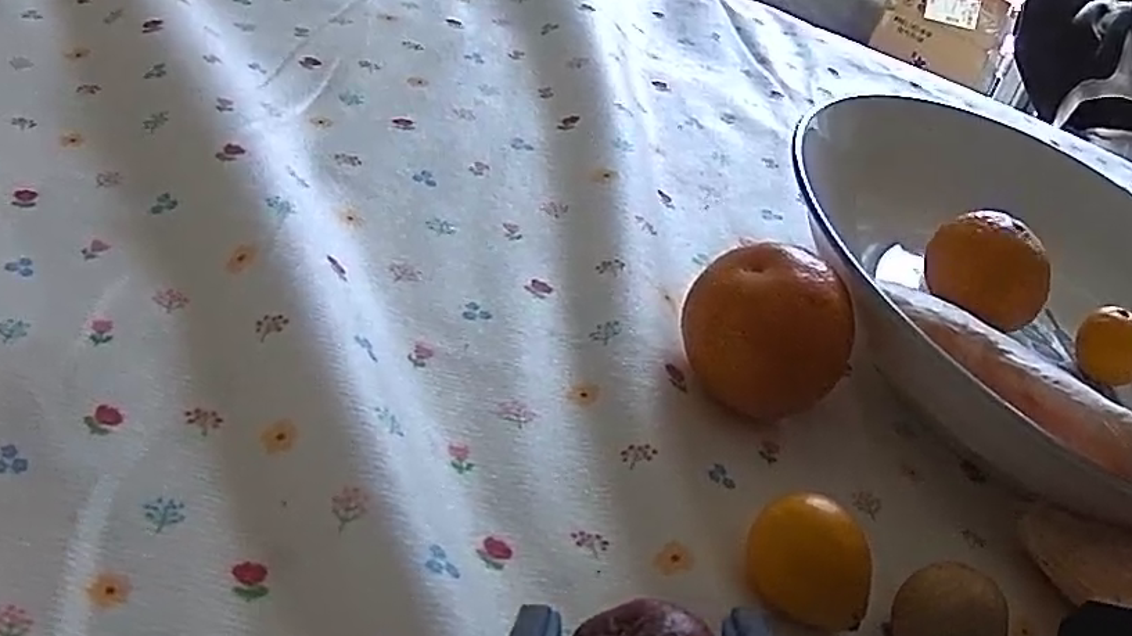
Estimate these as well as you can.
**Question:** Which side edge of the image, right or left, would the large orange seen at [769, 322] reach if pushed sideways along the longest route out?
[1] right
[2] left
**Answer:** 2

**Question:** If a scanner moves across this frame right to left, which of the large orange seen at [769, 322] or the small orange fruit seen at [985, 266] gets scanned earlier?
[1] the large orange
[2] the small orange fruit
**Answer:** 2

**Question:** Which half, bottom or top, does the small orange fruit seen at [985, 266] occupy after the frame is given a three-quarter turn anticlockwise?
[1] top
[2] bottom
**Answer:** 2

